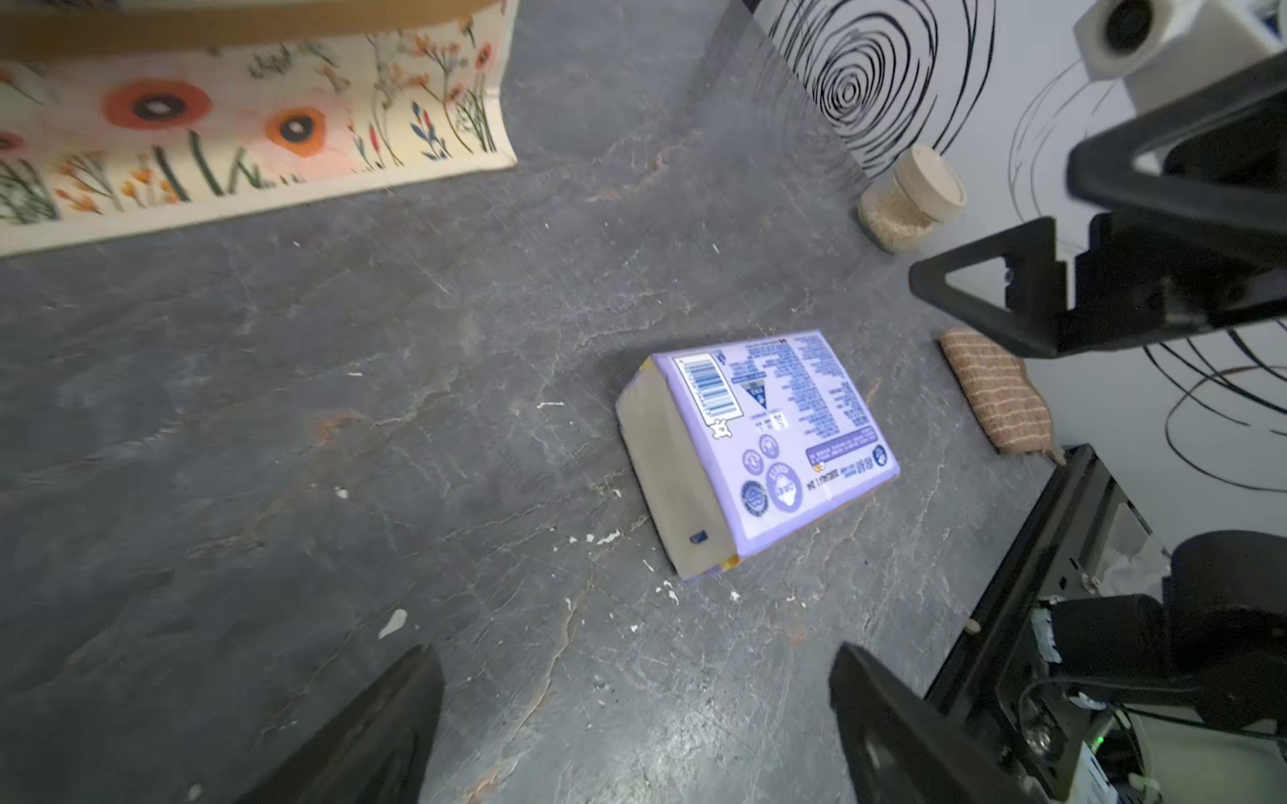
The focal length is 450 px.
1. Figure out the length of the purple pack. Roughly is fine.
14 cm
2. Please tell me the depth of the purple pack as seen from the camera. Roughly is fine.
22 cm
